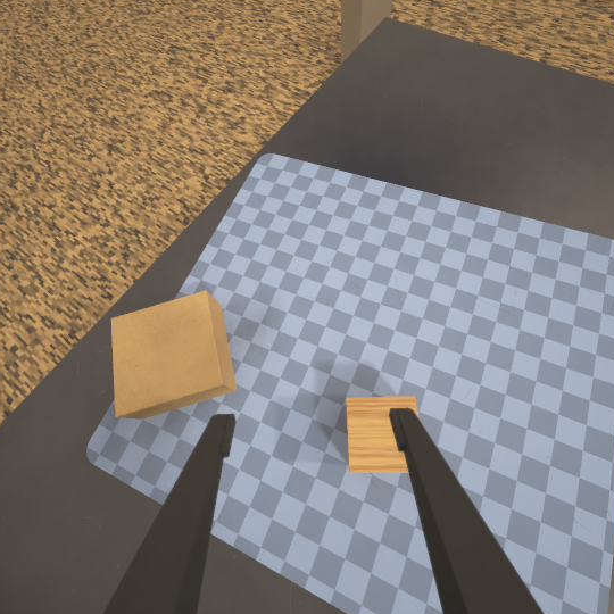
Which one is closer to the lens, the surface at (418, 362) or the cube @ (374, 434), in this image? cube @ (374, 434)
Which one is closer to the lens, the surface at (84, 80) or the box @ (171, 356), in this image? box @ (171, 356)
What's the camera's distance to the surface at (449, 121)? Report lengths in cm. 39.3
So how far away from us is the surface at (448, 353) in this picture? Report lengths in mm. 292
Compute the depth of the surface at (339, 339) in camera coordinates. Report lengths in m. 0.307
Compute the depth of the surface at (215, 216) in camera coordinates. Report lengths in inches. 14.8
